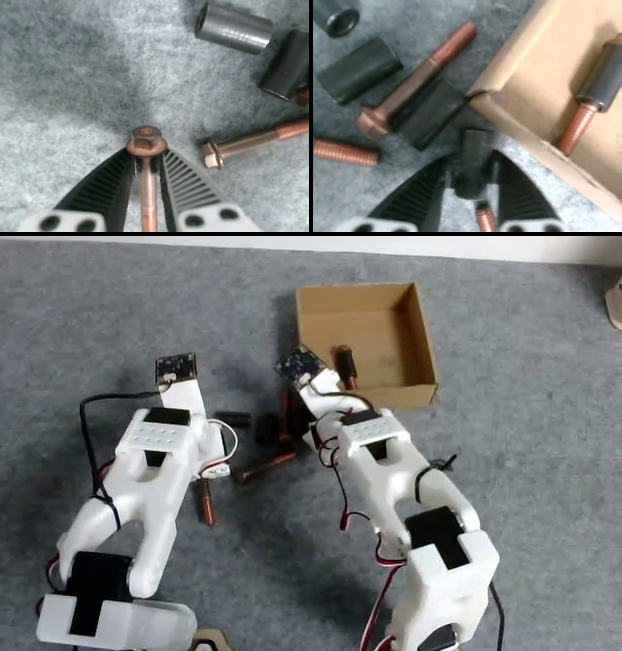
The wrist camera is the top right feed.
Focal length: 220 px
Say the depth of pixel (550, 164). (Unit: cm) Roughly 11 cm from the viewpoint.
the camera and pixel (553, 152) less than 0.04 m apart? No
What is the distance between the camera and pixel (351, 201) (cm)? 11 cm from the camera.
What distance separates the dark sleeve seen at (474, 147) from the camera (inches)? The depth is 4 in.
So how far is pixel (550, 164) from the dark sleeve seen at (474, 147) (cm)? It comes to 4 cm.
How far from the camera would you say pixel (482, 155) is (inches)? I'd estimate 4 in.
